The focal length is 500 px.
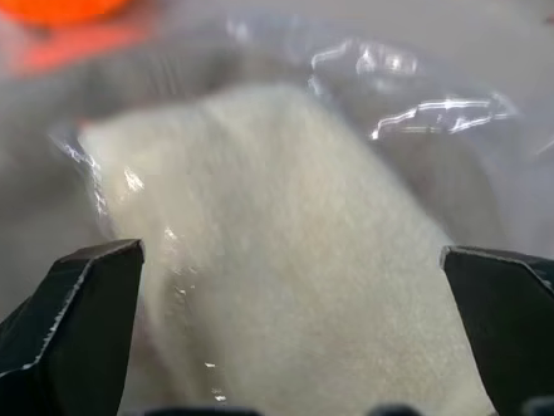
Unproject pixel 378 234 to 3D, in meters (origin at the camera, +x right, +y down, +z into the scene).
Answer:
(0.029, 0.008, 0.145)

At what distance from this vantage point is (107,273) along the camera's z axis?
77mm

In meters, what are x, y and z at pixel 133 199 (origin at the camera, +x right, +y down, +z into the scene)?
(-0.040, -0.002, 0.139)

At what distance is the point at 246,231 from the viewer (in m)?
0.135

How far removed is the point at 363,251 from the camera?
14.0cm

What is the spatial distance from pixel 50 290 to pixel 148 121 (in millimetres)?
99

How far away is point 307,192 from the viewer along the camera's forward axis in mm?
150

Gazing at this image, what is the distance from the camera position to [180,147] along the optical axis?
0.151 metres

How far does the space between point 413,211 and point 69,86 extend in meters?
0.126

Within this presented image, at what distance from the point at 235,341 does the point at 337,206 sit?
0.052 metres

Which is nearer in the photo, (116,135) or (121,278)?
(121,278)

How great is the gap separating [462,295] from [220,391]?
0.191 ft

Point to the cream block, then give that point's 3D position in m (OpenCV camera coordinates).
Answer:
[290, 273], at (0.004, 0.017, 0.131)

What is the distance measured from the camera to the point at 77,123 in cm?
16.7

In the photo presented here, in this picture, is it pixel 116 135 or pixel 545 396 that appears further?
pixel 116 135

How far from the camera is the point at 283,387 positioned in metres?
0.114

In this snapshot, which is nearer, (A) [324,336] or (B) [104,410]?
(B) [104,410]

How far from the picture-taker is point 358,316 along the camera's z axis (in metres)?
0.127
